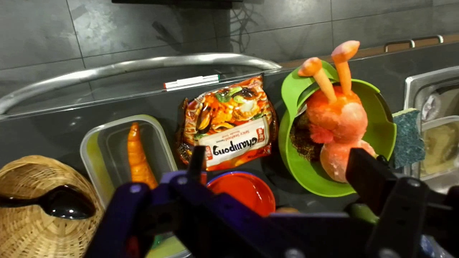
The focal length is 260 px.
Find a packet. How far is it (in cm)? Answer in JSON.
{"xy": [230, 119], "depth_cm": 41.0}
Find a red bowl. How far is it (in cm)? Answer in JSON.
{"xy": [239, 184], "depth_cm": 45.6}
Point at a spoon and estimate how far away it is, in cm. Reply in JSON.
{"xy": [64, 203], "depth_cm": 40.4}
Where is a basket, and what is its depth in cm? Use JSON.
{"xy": [38, 235], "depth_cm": 42.3}
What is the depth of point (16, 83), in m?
1.139
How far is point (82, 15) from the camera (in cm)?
113.0
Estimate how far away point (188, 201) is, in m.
0.102
